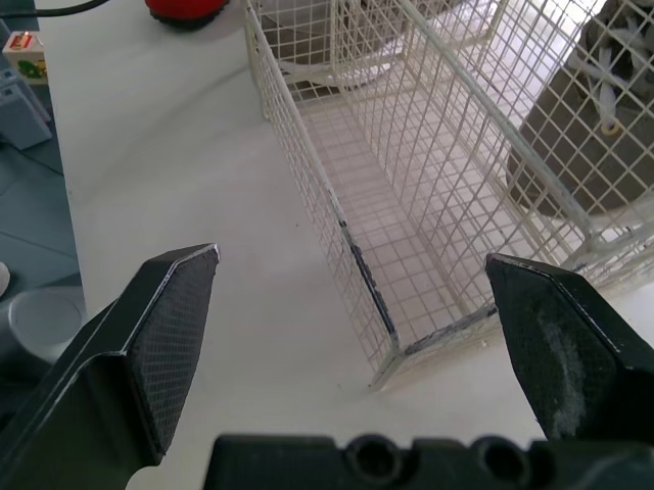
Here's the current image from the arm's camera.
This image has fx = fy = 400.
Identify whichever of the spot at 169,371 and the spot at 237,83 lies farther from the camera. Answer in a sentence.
Checking the spot at 169,371 against the spot at 237,83, the farther from the camera turns out to be the spot at 237,83.
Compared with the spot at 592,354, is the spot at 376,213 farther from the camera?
yes
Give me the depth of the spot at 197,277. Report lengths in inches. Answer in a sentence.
Looking through the camera, the spot at 197,277 is about 3.5 inches away.
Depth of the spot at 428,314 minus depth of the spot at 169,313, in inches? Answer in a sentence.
The extra depth of the spot at 428,314 over the spot at 169,313 is 7.2 inches.
